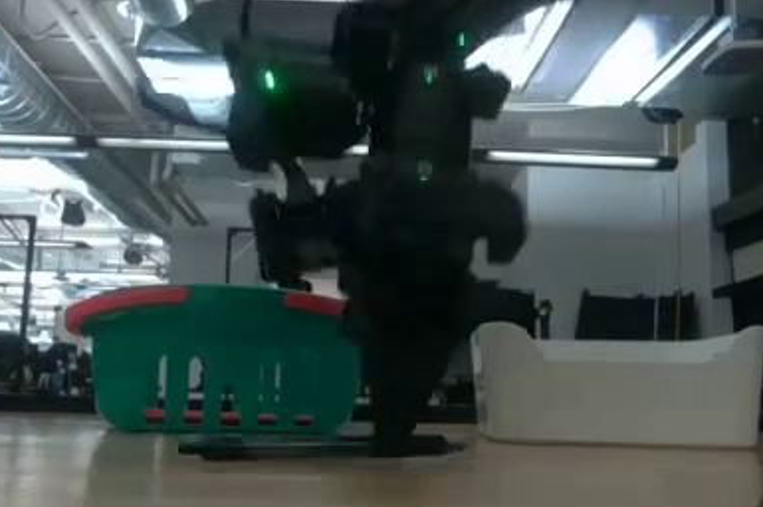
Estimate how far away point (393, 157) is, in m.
0.33
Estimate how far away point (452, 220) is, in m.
0.24
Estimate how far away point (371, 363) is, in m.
0.33
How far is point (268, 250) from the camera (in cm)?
31.0
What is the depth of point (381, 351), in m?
0.30
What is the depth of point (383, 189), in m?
0.25
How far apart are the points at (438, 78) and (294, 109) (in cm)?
7.8
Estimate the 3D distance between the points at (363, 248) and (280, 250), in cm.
6.5
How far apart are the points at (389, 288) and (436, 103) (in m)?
0.11
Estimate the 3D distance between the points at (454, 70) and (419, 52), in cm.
3.4
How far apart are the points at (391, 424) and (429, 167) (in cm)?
13.0
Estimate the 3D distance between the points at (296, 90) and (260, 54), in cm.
3.1
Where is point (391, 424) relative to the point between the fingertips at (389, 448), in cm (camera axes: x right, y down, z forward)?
0.1, -1.3, -0.7
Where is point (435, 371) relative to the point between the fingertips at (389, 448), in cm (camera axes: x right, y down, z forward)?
2.1, -3.8, -0.5
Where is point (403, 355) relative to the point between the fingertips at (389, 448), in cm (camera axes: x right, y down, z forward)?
0.6, -4.5, -0.3
